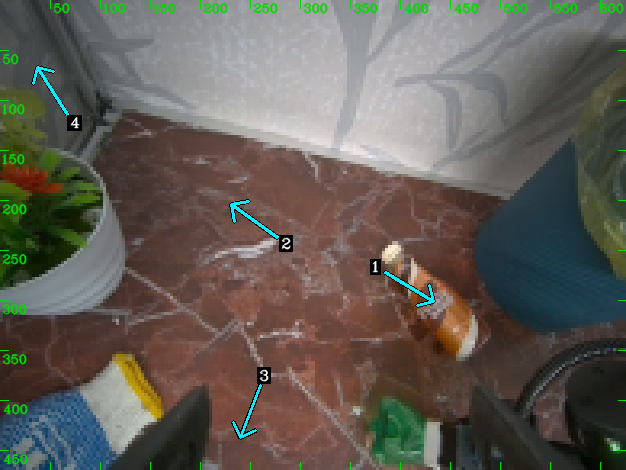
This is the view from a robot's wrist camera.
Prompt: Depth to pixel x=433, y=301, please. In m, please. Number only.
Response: 0.358

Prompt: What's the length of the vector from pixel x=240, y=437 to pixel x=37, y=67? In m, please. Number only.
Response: 0.488

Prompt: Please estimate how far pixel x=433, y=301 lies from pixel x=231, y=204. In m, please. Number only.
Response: 0.303

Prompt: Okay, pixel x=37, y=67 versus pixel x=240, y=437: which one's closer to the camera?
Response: pixel x=240, y=437

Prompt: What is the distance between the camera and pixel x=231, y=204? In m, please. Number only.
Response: 0.430

